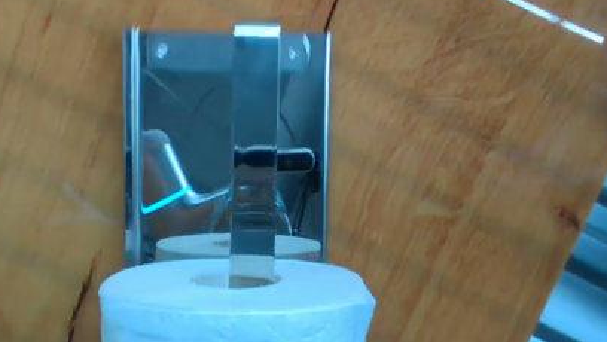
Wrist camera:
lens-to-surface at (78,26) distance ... 325 millimetres
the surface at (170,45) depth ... 325 millimetres
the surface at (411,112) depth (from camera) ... 353 millimetres
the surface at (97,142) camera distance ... 326 millimetres
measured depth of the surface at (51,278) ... 323 millimetres
